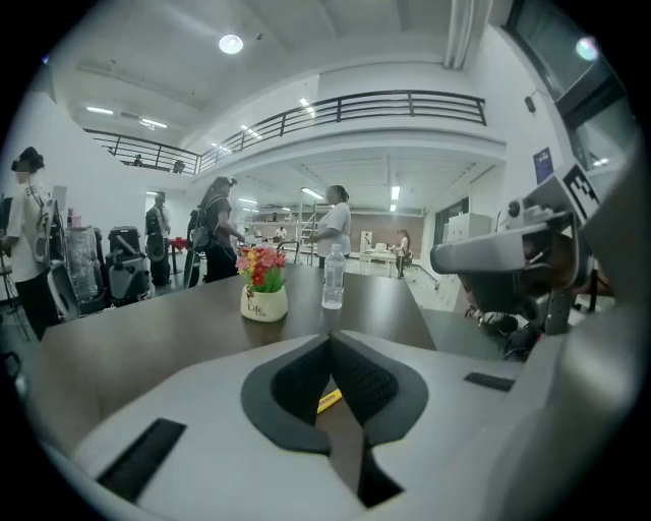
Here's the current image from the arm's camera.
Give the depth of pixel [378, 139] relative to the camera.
71.5 inches
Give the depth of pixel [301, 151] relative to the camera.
89.9 inches
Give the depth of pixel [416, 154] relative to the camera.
72.6 inches
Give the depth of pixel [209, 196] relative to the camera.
48.1 inches
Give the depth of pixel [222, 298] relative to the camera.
17.3 inches
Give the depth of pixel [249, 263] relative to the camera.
12.5 inches
